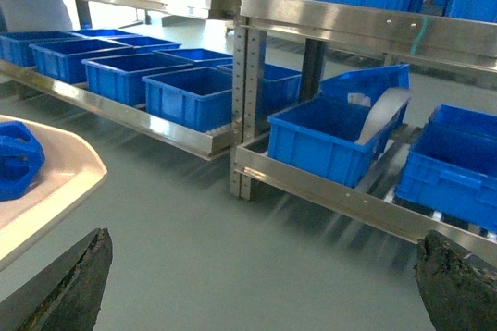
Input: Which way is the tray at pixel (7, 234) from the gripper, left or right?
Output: left
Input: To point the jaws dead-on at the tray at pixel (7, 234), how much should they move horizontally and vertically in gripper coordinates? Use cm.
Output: left: 15.0, down: 8.7
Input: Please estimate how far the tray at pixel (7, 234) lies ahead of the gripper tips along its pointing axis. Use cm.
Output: 9.9
